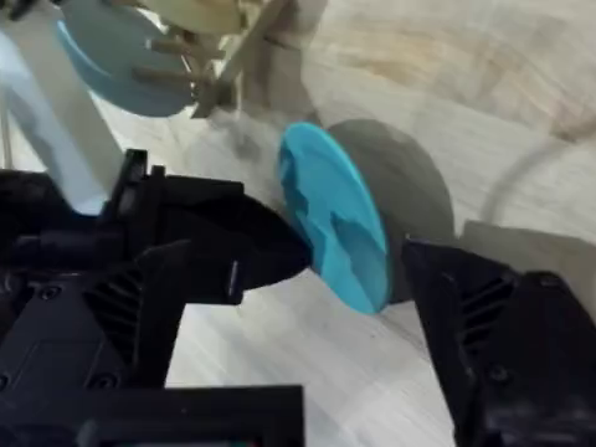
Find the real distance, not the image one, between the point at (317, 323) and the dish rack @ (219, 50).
20.1 centimetres
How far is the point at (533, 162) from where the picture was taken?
20.5 centimetres
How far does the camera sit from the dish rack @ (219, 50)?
31.0 centimetres
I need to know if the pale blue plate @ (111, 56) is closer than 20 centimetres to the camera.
no
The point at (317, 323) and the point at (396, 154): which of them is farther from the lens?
the point at (317, 323)
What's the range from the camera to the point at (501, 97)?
21.0 centimetres
